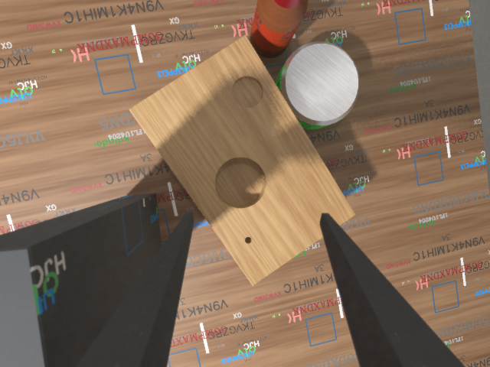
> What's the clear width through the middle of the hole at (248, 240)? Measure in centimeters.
0.7 cm
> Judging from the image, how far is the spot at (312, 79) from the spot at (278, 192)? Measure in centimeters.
12.0 cm
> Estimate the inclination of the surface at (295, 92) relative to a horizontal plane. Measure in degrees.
0 deg
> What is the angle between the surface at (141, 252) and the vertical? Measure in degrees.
0 deg
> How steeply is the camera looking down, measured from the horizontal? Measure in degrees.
83 deg
